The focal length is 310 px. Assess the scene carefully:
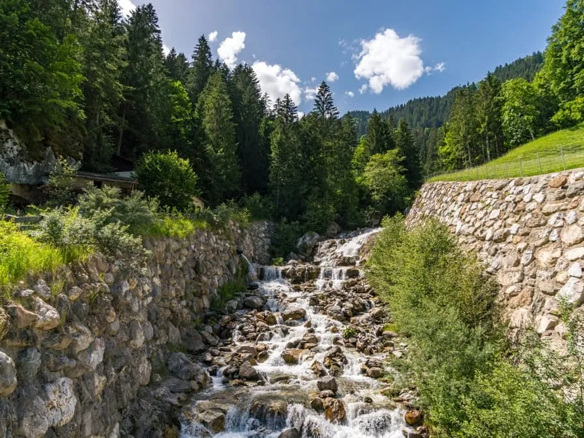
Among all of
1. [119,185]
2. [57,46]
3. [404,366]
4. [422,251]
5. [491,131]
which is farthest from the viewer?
[491,131]

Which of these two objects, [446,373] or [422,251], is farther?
[422,251]

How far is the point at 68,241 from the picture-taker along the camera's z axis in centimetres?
718

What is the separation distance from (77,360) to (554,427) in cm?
907

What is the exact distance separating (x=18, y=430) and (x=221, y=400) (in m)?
5.92

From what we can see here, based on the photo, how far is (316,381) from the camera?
34.1 feet

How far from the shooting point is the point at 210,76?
1550 inches

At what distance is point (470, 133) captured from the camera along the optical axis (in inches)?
1703

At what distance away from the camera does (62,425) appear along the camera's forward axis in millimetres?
5405

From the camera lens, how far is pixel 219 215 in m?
20.5

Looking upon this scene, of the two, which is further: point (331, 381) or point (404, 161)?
point (404, 161)

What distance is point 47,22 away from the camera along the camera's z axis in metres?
17.8

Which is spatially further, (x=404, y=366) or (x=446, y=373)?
(x=404, y=366)

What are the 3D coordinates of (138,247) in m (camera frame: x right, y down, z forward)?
(-4.81, 0.88, 9.60)

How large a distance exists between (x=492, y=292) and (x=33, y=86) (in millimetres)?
20821

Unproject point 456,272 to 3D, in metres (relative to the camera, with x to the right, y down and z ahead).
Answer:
(5.97, 1.96, 11.28)

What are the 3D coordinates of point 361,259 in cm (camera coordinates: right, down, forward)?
(542, 312, 2410)

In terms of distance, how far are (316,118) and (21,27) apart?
96.4 feet

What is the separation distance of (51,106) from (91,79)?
821 cm

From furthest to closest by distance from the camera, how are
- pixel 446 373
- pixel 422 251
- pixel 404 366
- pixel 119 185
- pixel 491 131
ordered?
pixel 491 131, pixel 119 185, pixel 422 251, pixel 404 366, pixel 446 373

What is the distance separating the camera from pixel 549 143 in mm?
27510

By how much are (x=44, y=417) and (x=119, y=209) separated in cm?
748

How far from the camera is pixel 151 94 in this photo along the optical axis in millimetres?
28604
